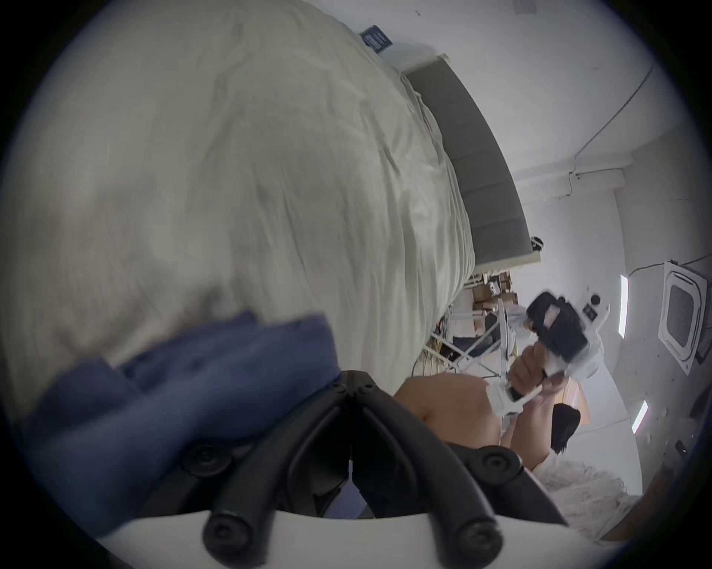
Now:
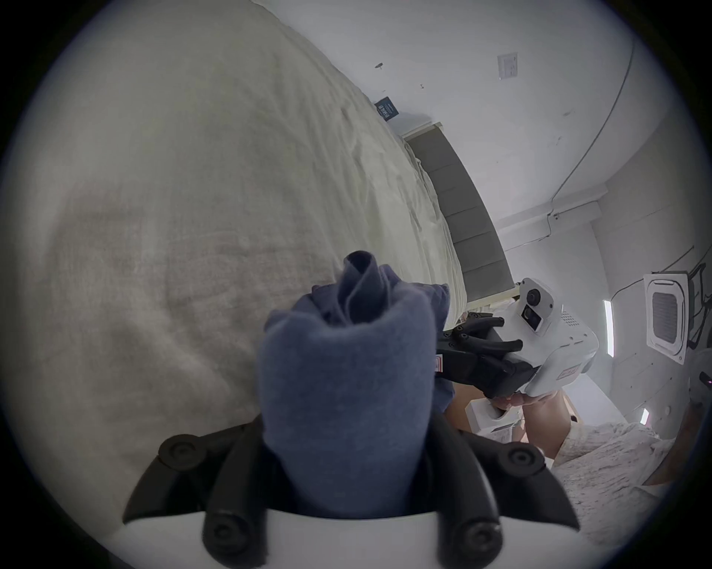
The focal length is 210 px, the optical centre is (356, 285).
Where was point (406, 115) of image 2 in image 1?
[402, 45]
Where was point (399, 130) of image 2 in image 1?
[395, 62]
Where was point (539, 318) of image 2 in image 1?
moved
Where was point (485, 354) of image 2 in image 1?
moved
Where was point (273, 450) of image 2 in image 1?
on the gripper
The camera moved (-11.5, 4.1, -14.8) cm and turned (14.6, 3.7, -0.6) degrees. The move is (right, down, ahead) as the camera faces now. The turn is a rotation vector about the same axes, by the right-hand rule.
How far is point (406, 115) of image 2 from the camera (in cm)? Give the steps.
In image 1: (402, 45)
Lens distortion: too large to triangulate
Estimated depth: about 103.3 cm
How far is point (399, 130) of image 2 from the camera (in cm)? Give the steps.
In image 1: (395, 62)
Lens distortion: too large to triangulate
Estimated depth: about 116.3 cm
